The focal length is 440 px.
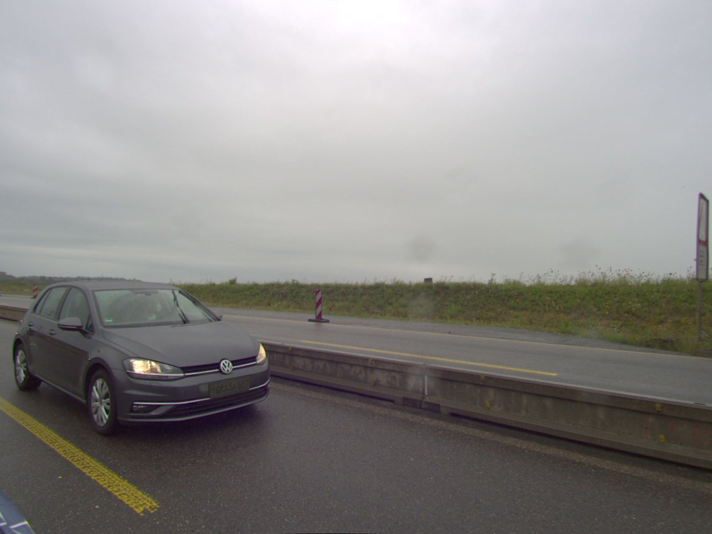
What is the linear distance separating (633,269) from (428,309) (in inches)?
371

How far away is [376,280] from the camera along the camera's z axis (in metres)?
30.5

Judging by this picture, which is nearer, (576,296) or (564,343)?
(564,343)

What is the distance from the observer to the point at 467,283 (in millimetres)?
26740

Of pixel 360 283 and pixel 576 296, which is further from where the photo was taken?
pixel 360 283

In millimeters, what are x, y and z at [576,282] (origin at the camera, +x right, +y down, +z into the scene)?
(10801, 735, 22334)

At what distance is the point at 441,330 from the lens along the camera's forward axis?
47.5 feet

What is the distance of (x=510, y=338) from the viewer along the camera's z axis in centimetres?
1217

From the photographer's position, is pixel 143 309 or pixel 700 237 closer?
pixel 143 309

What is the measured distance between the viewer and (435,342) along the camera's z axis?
1117 centimetres

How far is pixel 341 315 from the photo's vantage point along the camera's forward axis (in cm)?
2257

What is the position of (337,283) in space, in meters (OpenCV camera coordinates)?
(-1.43, 1.19, 33.04)

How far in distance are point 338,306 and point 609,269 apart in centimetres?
1380

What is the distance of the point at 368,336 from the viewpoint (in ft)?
40.3

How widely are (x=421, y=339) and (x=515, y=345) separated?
233cm

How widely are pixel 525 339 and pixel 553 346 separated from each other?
4.81 ft

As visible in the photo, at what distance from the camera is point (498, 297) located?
71.0 feet

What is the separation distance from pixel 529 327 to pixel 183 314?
40.9 ft

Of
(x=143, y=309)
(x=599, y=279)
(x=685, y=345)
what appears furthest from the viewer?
(x=599, y=279)

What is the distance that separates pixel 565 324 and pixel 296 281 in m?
18.6

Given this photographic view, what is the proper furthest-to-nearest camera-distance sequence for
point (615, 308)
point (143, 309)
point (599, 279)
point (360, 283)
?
point (360, 283), point (599, 279), point (615, 308), point (143, 309)

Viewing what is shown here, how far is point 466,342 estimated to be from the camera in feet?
37.2

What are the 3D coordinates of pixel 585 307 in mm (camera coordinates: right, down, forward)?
(9312, 1589, 18530)
